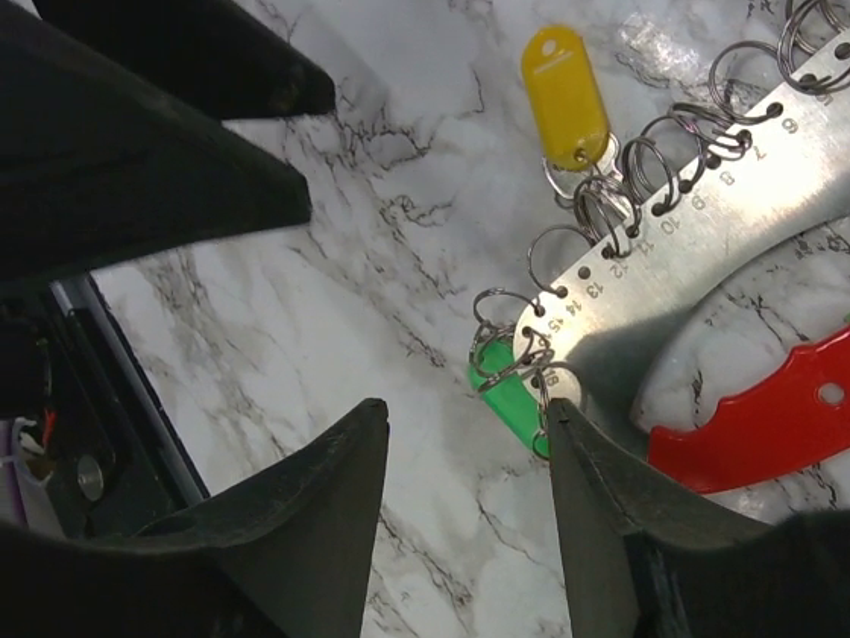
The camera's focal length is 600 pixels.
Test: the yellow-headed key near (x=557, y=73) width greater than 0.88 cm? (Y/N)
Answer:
Y
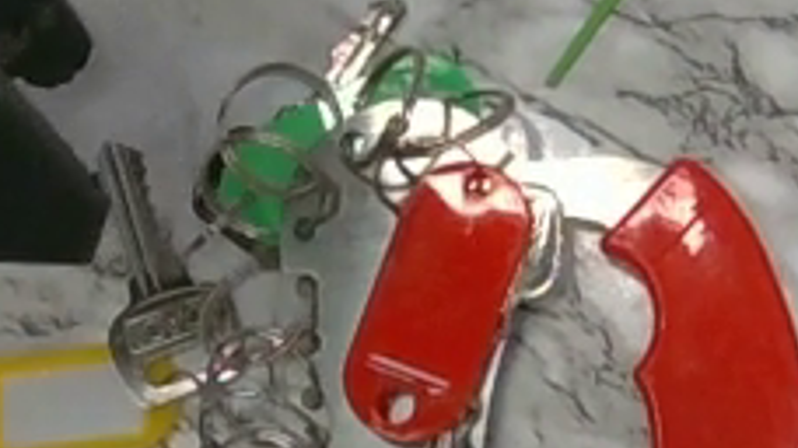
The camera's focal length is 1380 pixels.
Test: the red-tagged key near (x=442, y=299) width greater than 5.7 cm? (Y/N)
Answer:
N
